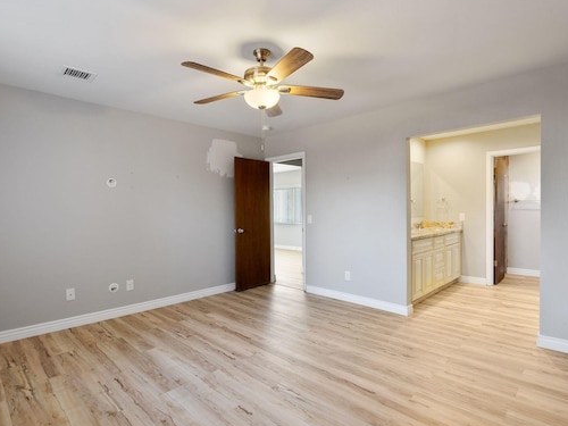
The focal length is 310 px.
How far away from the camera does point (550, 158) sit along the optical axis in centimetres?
272

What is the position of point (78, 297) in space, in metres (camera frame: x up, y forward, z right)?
(-0.93, 3.40, -2.28)

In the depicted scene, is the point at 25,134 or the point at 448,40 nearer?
the point at 448,40

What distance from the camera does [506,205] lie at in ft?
18.4

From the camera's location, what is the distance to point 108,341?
9.74ft

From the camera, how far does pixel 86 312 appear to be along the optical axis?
11.3 ft

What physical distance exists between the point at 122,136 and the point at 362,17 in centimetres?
303

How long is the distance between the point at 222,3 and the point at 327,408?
2549 mm

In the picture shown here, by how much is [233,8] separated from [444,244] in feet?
13.9

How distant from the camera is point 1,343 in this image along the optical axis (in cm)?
291

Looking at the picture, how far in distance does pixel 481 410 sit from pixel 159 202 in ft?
12.5

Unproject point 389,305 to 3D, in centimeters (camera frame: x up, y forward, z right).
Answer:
(-112, 375, 128)

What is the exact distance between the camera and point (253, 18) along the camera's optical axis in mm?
1966

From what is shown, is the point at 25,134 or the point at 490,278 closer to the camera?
the point at 25,134

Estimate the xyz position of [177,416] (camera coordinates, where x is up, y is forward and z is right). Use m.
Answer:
(-1.25, 1.88, -0.65)

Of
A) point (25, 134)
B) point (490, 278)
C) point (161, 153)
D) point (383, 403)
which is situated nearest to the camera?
point (383, 403)

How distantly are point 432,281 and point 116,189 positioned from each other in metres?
4.27

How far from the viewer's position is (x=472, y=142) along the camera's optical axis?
5.09 metres

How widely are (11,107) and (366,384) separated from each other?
4.04 m

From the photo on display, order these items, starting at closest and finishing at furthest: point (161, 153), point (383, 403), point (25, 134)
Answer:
point (383, 403) < point (25, 134) < point (161, 153)

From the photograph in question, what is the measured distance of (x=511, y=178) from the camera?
225 inches

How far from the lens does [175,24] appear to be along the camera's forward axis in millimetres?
2024

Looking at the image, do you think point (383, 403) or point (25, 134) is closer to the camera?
point (383, 403)
